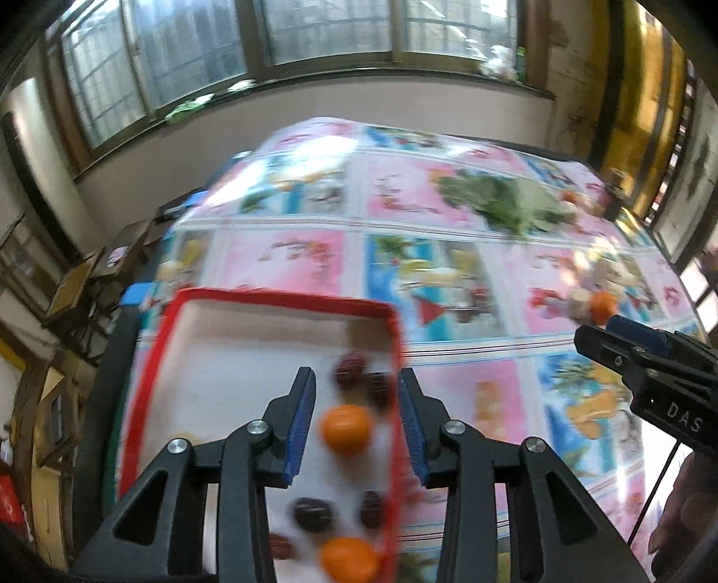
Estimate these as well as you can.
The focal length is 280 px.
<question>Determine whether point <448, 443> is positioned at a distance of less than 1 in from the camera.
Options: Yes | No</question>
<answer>No</answer>
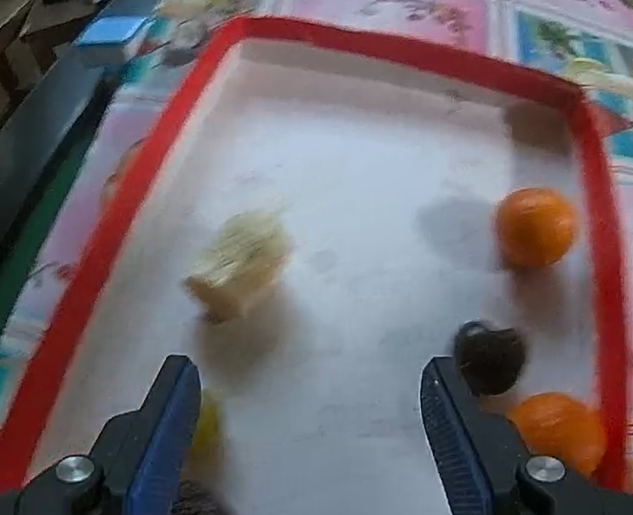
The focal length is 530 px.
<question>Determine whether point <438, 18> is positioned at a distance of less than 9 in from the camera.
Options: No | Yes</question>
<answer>No</answer>
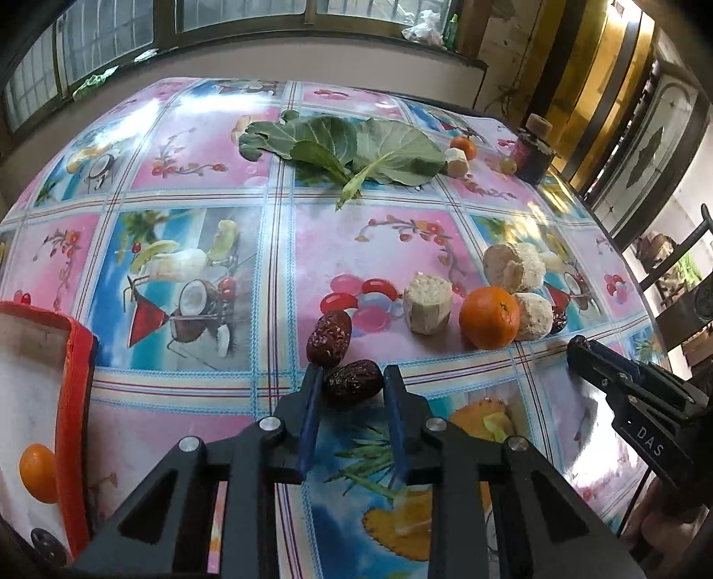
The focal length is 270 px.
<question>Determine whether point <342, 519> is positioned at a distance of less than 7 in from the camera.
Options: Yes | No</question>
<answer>Yes</answer>
